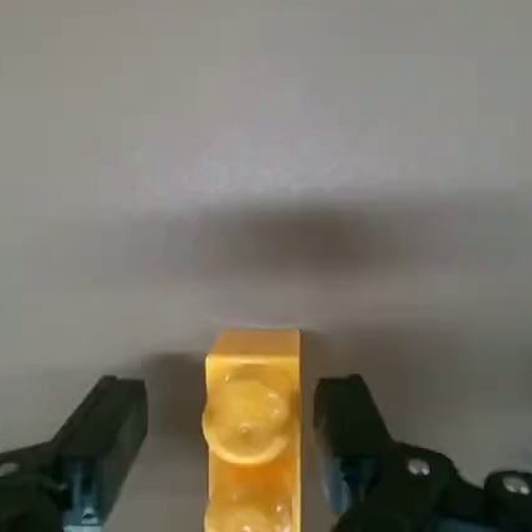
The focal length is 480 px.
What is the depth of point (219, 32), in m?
0.185
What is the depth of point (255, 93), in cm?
18.5
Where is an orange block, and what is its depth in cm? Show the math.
Position in the image: (253, 365)
Edge pixels: (203, 430), (300, 430)
Span in the image = 300 - 203 = 97 px
Physical span ~ 3.0 cm
Depth = focal length * physical span / span in the image = 480 * 3.0 / 97 = 14.8 cm
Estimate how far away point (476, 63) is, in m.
0.177
